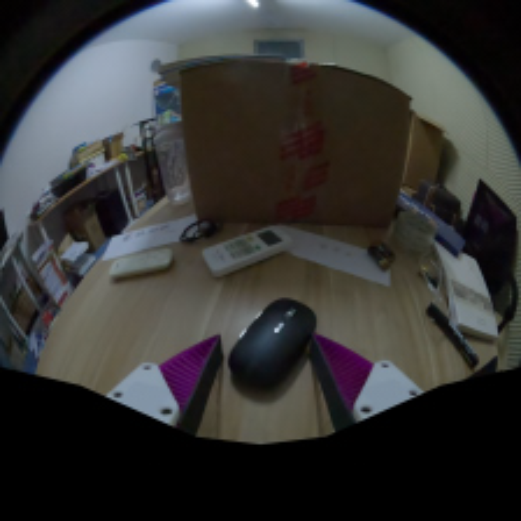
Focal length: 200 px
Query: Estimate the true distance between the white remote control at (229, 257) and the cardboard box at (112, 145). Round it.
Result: Around 2.44 m
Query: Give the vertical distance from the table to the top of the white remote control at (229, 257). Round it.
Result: Around 0.02 m
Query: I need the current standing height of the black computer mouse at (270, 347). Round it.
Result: Around 0.03 m
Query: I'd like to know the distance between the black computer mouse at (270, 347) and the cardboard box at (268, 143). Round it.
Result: Around 0.29 m
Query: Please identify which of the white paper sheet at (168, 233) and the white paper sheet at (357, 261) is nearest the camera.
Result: The white paper sheet at (357, 261)
